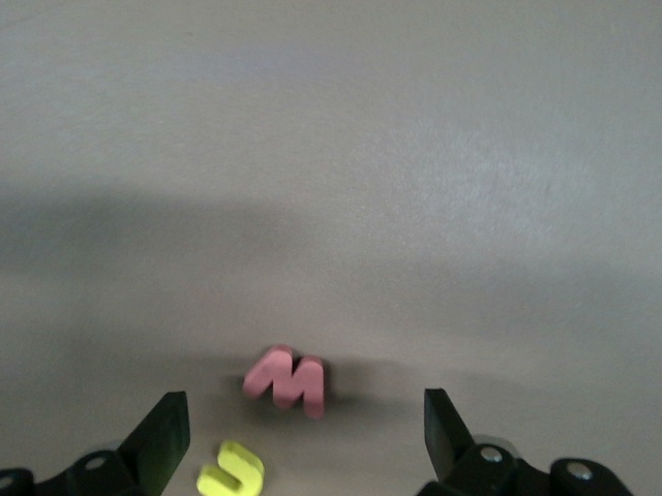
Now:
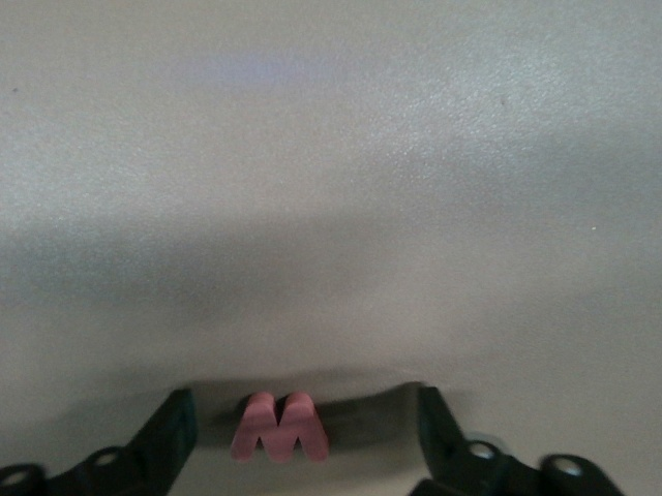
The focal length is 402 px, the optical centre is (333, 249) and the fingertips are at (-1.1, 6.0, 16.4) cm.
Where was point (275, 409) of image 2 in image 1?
[292, 361]
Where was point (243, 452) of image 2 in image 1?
[256, 390]
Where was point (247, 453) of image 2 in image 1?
[259, 392]
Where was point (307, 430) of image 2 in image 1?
[313, 387]
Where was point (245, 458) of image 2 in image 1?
[254, 395]
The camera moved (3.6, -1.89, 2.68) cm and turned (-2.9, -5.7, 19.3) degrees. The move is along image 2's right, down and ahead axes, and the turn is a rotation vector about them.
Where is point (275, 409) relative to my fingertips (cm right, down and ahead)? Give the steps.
In image 1: (292, 361)
Lens distortion: small
Corrected for the turn = (292, 361) rotated by (2.9, 5.7, -19.3) degrees = (367, 340)
Parallax in x = 367 - 275 = 92 px
Pixels from centre = 367 - 333 = 34 px
Depth = (focal length · move right - pixels from centre · move ahead) / parallax = (402 · 3.6 - 34 · 2.68) / 92 = (1447.2 - 91.12) / 92 = 1356.08 / 92 = 14.7 cm
Right of the camera = (x - centre x) · depth / focal length = (275 - 333) · 14.7 / 402 = -2.1 cm
Down from the camera = (y - centre y) · depth / focal length = (409 - 249) · 14.7 / 402 = 5.9 cm
Offset = (right, down, depth) - fingertips = (-2.1, 5.9, 14.7) - (-1.1, 6.0, 16.4) = (-1.0, -0.1, -1.7) cm
Between the fingers? yes
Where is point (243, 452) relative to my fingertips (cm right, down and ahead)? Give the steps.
In image 1: (256, 390)
Lens distortion: small
Corrected for the turn = (256, 390) rotated by (2.9, 5.7, -19.3) degrees = (343, 377)
Parallax in x = 343 - 243 = 100 px
Pixels from centre = 343 - 333 = 10 px
Depth = (focal length · move right - pixels from centre · move ahead) / parallax = (402 · 3.6 - 10 · 2.68) / 100 = (1447.2 - 26.8) / 100 = 1420.4 / 100 = 14.2 cm
Right of the camera = (x - centre x) · depth / focal length = (243 - 333) · 14.2 / 402 = -3.2 cm
Down from the camera = (y - centre y) · depth / focal length = (452 - 249) · 14.2 / 402 = 7.2 cm
Offset = (right, down, depth) - fingertips = (-3.2, 7.2, 14.2) - (-1.1, 6.0, 16.4) = (-2.1, 1.2, -2.2) cm
Between the fingers? maybe
